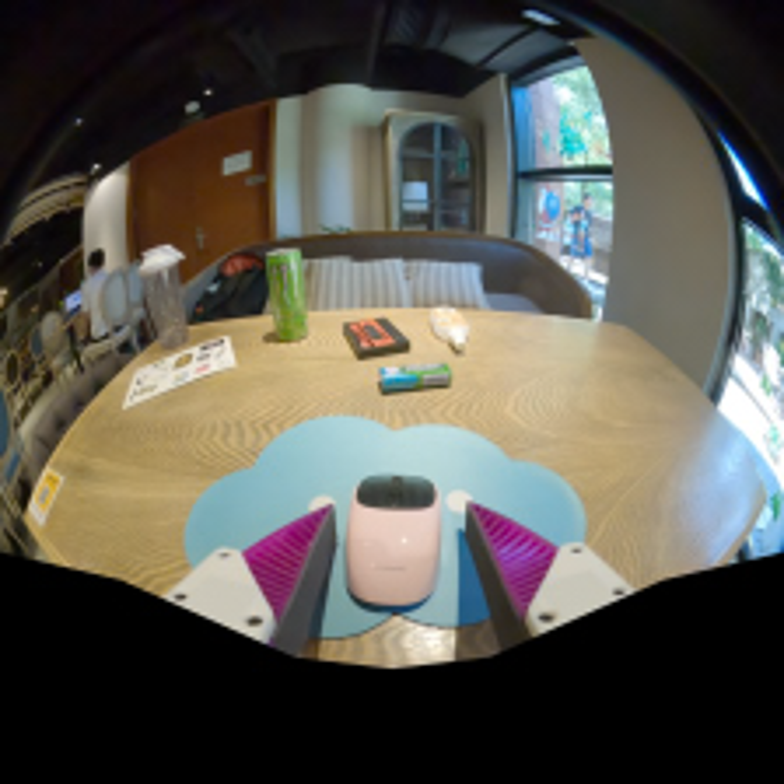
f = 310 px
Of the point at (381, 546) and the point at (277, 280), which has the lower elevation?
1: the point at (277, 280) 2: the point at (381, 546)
2
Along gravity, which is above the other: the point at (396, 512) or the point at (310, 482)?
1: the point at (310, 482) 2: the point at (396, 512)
2
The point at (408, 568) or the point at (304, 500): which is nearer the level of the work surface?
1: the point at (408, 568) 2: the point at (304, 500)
2
